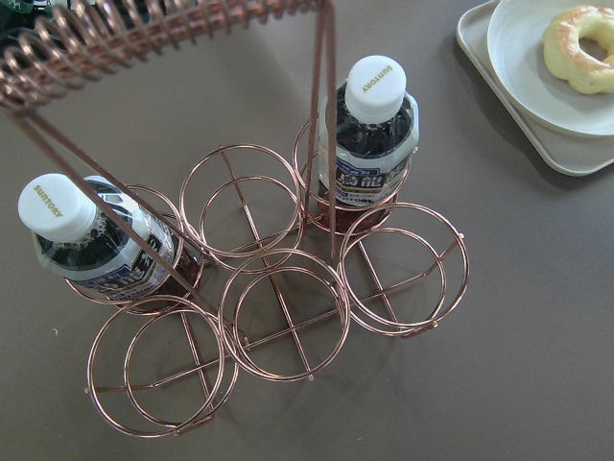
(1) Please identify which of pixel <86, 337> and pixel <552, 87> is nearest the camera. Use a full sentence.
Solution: Of pixel <86, 337> and pixel <552, 87>, the shallower in depth is pixel <86, 337>.
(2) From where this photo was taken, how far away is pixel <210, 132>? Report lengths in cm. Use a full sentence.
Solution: The camera sees pixel <210, 132> at a depth of 46.3cm.
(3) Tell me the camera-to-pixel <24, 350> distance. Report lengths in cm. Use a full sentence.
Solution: Seen from the camera, pixel <24, 350> lies at a depth of 39.9cm.
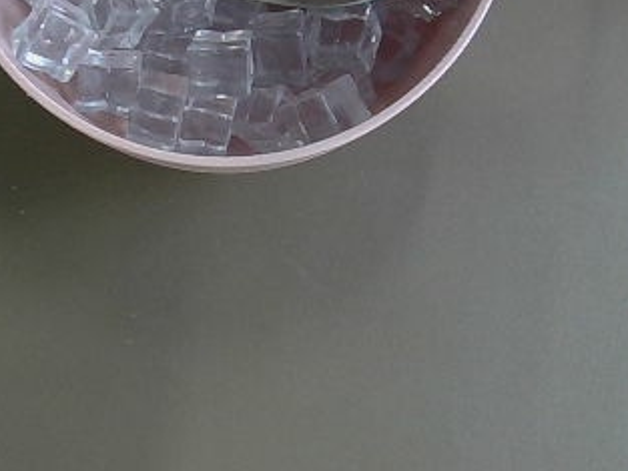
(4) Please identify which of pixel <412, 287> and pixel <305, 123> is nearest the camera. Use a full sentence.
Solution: Of pixel <412, 287> and pixel <305, 123>, the shallower in depth is pixel <305, 123>.
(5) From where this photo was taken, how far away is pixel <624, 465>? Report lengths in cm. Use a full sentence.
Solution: The camera sees pixel <624, 465> at a depth of 39.8cm.
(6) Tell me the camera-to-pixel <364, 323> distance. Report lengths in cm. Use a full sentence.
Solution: Seen from the camera, pixel <364, 323> lies at a depth of 40.0cm.
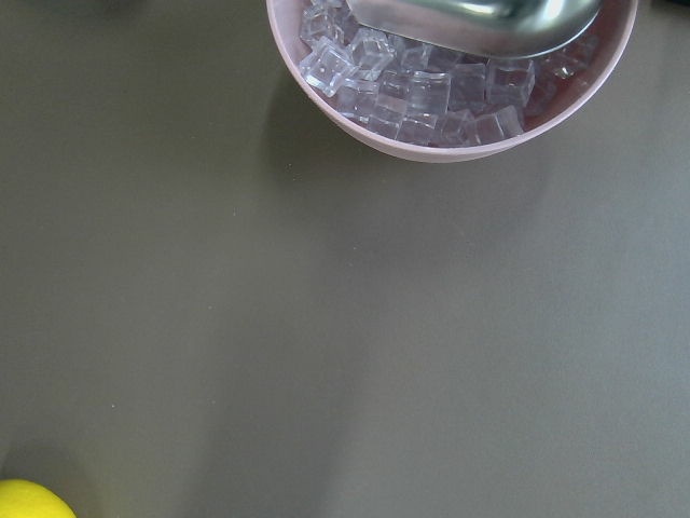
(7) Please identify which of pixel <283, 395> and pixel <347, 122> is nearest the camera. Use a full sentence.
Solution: Of pixel <283, 395> and pixel <347, 122>, the shallower in depth is pixel <347, 122>.
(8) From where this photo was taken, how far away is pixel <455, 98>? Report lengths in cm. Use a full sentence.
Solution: The camera sees pixel <455, 98> at a depth of 29.6cm.
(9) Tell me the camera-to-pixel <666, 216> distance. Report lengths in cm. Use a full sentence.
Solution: Seen from the camera, pixel <666, 216> lies at a depth of 34.0cm.
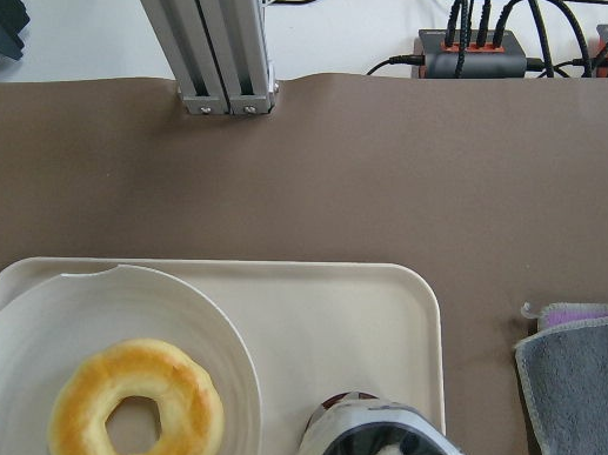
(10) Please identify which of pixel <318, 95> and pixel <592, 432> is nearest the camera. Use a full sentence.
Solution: Of pixel <318, 95> and pixel <592, 432>, the shallower in depth is pixel <592, 432>.
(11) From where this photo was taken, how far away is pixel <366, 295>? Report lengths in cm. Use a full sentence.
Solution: The camera sees pixel <366, 295> at a depth of 37.0cm.
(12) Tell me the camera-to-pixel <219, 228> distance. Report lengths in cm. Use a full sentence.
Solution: Seen from the camera, pixel <219, 228> lies at a depth of 38.7cm.
